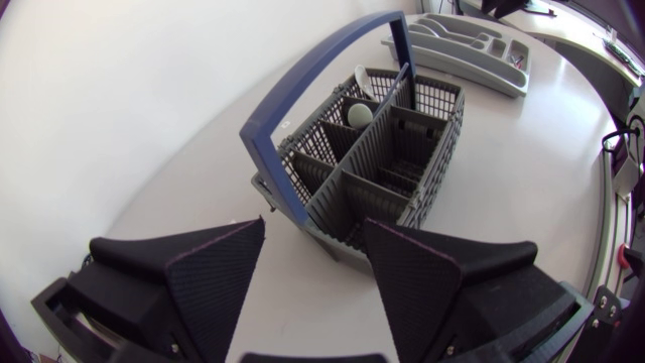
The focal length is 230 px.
Q1. What depth would a depth sensor at the camera report for the blue handle seen at [313, 71]? Use cm.
A1. 13.3

Q2. i need the depth for the spot at [458, 34]
Use cm.
A2. 47.2

Q3. Estimate the distance between the camera and the bench seen at [197, 182]. Use cm.
A3. 46.4

Q4. The spot at [177, 159] vs the spot at [369, 274], which is nearer the lens?
A4. spot at [369, 274]

Q5. How far away does the spot at [380, 84] sit from the point where this was shot? Use cm.
A5. 29.4

Q6. What distance separates the spot at [335, 36] from the camera? Use cm.
A6. 15.1

